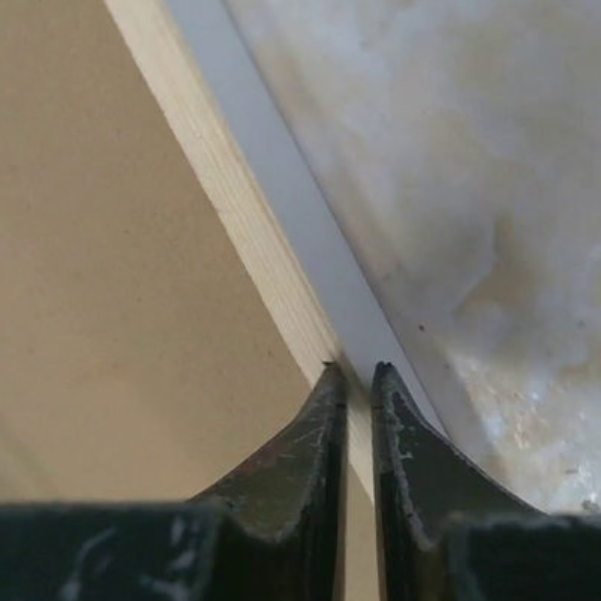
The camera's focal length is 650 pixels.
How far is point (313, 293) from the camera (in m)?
0.153
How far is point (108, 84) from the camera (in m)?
0.172
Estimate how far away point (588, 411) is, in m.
0.145
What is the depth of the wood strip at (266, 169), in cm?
15.6
